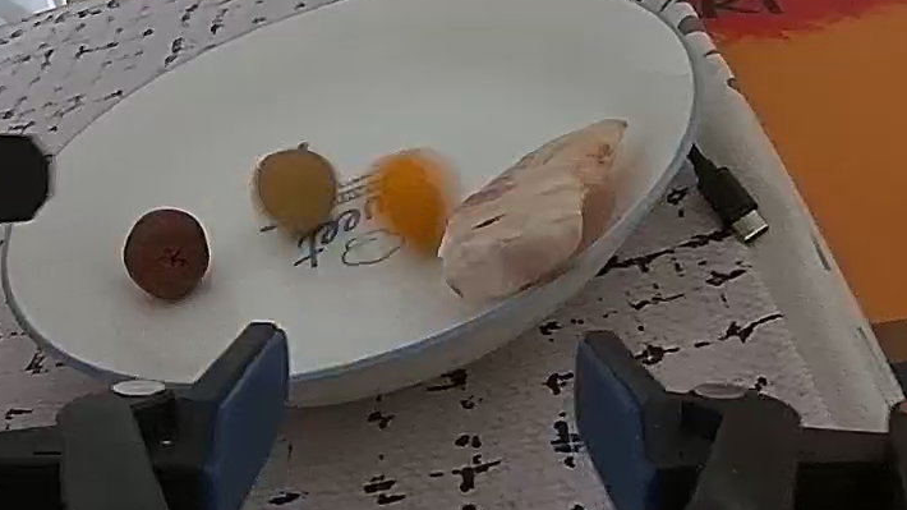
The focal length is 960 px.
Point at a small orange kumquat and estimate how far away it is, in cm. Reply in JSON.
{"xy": [410, 197], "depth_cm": 26.5}
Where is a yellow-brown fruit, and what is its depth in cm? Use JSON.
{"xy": [295, 184], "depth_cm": 28.7}
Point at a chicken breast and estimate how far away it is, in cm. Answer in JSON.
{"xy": [529, 229], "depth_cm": 19.0}
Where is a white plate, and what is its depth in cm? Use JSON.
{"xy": [478, 69], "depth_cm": 33.0}
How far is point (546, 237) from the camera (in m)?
0.189
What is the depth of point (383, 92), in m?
0.342
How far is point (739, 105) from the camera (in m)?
0.286
